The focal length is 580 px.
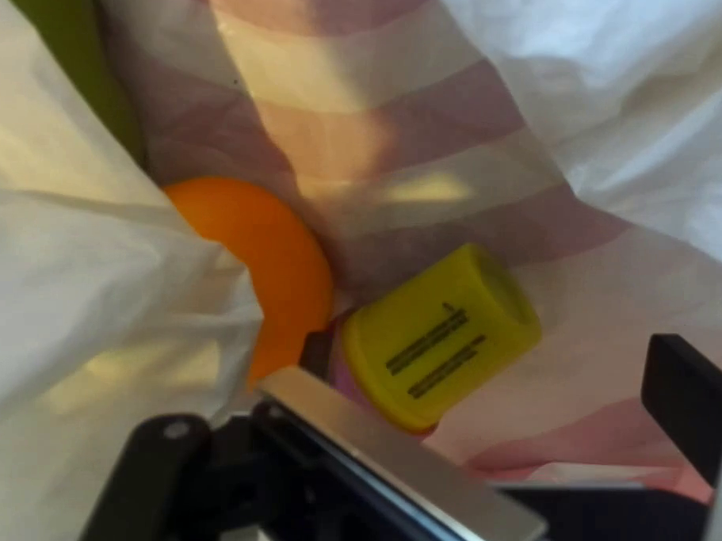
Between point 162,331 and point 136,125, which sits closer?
point 162,331

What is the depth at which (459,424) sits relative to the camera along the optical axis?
0.24 m

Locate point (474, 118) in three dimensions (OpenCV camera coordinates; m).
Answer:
(0.034, -0.046, 0.174)

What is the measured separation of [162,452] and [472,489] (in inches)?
1.97

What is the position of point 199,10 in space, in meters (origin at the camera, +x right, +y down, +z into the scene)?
(-0.049, -0.079, 0.179)

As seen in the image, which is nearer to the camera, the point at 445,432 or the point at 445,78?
the point at 445,78

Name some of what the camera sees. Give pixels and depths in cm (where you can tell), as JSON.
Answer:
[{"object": "yellow canister", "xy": [443, 340], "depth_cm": 17.3}, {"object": "white plastic bag", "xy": [665, 87]}]

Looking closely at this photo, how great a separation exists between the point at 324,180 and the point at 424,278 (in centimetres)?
4.9

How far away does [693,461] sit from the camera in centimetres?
13.6

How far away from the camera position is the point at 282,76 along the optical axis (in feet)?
0.60

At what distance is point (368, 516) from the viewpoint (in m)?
0.09

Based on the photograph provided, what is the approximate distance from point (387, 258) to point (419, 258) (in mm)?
12

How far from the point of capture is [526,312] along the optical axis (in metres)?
0.18

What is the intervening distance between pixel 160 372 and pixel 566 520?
102 millimetres

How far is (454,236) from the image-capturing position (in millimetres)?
197

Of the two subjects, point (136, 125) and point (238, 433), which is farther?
point (136, 125)

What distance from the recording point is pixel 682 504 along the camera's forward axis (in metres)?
0.09

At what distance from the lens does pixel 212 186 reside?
198 mm
